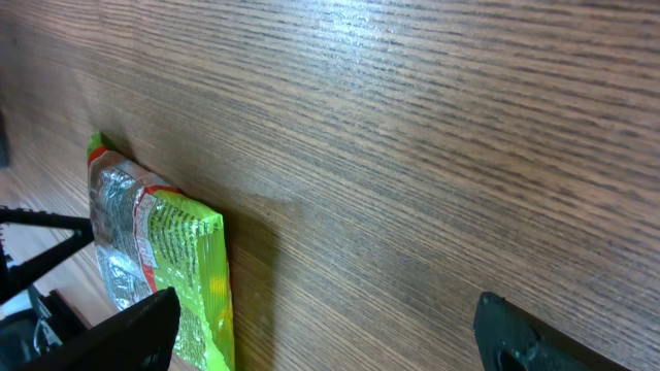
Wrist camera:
**Determine the axial distance between the fingertips and the green snack packet. Report lengths in millimetres.**
84

**Identify whether the green snack packet is left or right of the gripper in the image.**
left

